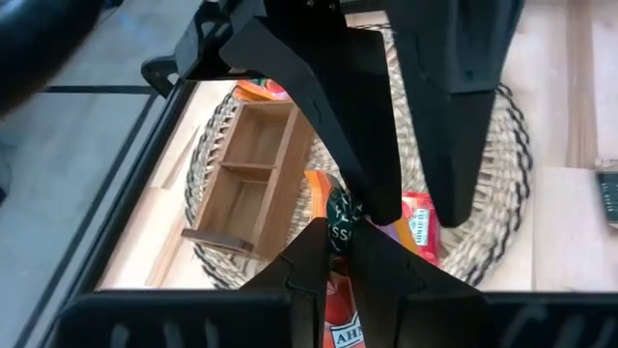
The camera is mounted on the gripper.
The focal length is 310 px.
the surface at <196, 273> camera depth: 344 millimeters
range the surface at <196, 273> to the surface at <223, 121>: 201 millimeters
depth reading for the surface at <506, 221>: 256 millimeters
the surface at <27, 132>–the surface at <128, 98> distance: 978 millimeters
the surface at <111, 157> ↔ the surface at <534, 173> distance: 2147 millimeters
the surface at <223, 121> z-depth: 429 millimeters
